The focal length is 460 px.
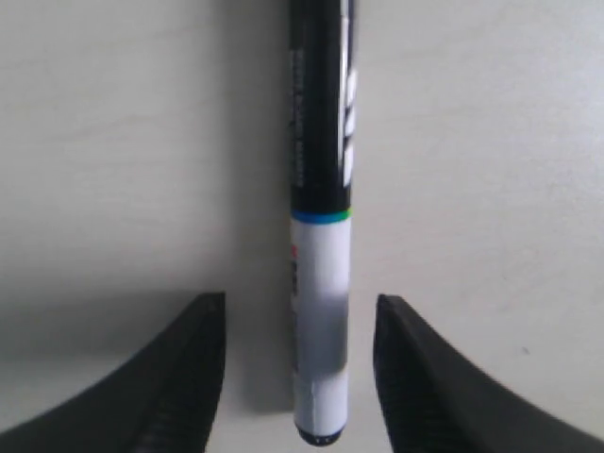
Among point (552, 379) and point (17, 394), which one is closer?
point (17, 394)

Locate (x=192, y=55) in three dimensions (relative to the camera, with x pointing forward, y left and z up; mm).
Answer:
(103, 24, 33)

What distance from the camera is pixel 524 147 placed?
12.6cm

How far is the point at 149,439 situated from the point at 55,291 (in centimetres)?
6.7

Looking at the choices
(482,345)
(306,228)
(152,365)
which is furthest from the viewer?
(482,345)

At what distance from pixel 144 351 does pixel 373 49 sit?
8.2 centimetres

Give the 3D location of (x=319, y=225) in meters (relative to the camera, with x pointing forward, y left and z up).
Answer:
(0.104, -0.004, -0.004)

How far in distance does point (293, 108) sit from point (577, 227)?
96 millimetres

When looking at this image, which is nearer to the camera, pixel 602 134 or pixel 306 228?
pixel 306 228

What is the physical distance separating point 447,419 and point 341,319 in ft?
0.15

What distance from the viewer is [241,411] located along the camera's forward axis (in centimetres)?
13.9

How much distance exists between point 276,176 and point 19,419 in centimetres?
9.6

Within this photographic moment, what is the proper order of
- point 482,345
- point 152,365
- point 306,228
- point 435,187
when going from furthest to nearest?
point 482,345, point 435,187, point 306,228, point 152,365

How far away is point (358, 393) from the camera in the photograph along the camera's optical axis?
0.14 metres

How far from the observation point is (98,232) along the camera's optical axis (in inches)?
4.44

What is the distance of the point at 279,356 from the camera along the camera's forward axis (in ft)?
0.44

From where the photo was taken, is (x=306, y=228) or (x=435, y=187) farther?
(x=435, y=187)

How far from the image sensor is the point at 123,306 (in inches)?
4.75

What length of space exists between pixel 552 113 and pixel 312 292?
7.9 centimetres

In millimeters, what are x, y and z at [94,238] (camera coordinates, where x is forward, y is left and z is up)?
(113, 50, -8)

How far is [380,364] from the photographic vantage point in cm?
11.3

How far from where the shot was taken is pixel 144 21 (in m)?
0.10

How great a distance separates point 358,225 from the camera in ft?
0.41
